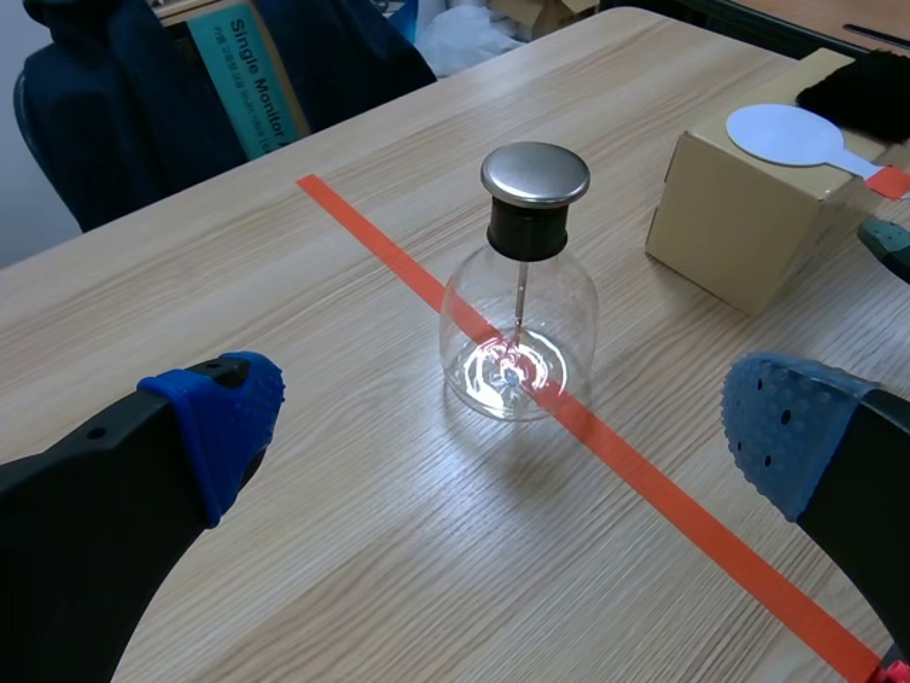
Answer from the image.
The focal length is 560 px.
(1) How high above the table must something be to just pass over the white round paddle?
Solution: about 4.2 inches
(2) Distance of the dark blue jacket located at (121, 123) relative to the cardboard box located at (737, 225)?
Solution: about 21.4 inches
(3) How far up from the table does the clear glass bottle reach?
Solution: about 6.1 inches
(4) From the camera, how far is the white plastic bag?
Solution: about 84.9 inches
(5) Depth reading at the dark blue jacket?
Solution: about 20.7 inches
